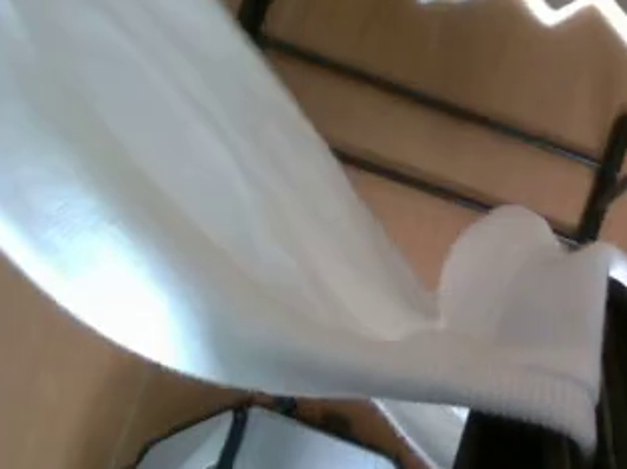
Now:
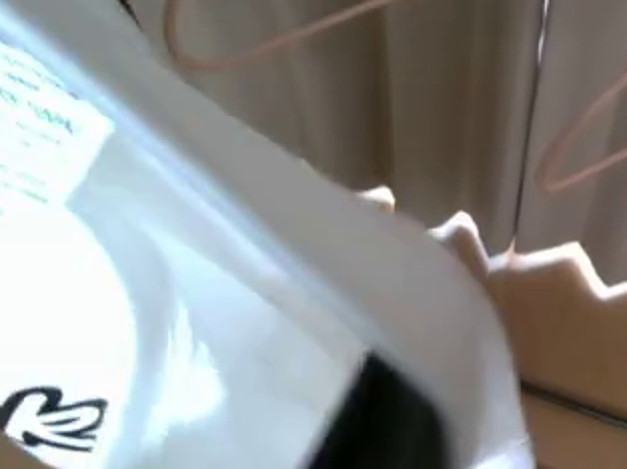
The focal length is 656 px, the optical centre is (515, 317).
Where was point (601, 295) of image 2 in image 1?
[548, 21]
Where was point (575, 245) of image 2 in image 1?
out of view
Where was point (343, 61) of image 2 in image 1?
out of view
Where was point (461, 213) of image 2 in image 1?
out of view
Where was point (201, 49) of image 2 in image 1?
out of view
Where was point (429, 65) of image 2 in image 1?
out of view
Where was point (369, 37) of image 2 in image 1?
out of view
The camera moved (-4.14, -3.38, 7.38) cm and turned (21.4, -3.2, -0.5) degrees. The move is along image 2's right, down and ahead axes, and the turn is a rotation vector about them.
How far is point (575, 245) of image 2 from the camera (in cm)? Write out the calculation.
In image 1: out of view, so can't triangulate
Estimated depth ≈ 135.3 cm
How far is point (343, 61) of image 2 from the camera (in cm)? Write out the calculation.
In image 1: out of view, so can't triangulate
Estimated depth ≈ 105.2 cm
